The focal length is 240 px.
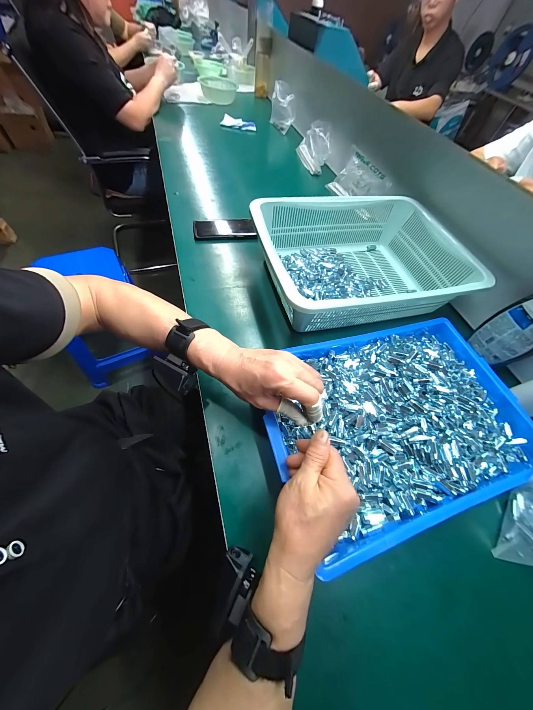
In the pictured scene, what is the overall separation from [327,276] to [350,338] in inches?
6.54

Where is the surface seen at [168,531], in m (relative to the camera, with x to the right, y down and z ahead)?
(-0.166, 0.300, 0.399)

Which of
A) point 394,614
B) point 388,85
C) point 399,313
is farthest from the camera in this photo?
point 388,85

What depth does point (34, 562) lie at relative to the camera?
0.18 metres

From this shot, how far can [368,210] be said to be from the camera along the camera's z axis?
0.58m

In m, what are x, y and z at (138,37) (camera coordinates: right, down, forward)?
(-0.748, -1.860, 1.376)

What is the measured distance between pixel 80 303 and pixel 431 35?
207.9 centimetres

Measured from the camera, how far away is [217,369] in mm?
293

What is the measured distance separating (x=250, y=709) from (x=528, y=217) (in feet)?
2.50

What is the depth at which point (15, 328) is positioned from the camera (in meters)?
0.23

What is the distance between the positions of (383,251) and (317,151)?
533 mm

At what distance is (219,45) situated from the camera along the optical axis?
4.818ft

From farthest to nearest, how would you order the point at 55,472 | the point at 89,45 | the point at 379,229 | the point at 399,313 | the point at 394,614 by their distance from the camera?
1. the point at 89,45
2. the point at 379,229
3. the point at 399,313
4. the point at 394,614
5. the point at 55,472

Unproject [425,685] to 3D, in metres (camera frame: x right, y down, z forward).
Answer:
(0.166, 0.344, 0.245)

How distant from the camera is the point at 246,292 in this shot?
1.688 feet

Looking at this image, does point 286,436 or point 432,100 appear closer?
point 286,436

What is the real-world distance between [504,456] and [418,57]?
1.94 metres

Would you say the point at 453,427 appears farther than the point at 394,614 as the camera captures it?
Yes

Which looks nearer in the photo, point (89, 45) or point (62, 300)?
point (62, 300)

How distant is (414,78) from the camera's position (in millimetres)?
1269

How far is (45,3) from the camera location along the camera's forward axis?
0.75m

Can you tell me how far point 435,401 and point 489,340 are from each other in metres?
0.23

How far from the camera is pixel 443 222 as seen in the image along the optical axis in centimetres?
54.7
